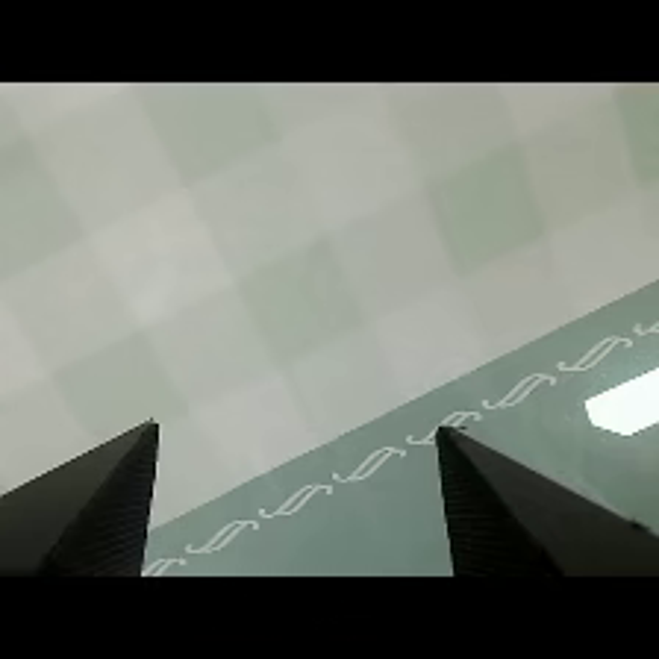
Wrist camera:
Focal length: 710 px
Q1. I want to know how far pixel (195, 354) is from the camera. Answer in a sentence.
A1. From the lens, pixel (195, 354) is about 27.4 cm away.

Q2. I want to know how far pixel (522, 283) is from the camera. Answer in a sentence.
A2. From the lens, pixel (522, 283) is about 28.3 cm away.

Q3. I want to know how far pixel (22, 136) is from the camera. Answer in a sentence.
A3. From the lens, pixel (22, 136) is about 24.1 cm away.

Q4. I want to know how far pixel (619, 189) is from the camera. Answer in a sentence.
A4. From the lens, pixel (619, 189) is about 27.6 cm away.

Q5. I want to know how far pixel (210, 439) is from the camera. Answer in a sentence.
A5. From the lens, pixel (210, 439) is about 28.6 cm away.

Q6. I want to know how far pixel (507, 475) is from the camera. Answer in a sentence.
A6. From the lens, pixel (507, 475) is about 9.7 cm away.

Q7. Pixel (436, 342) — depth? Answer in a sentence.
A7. The z-distance from the camera to pixel (436, 342) is 28.6 cm.

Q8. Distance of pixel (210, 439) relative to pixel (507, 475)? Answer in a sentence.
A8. As the crow flies, pixel (507, 475) to pixel (210, 439) is 20.2 cm.

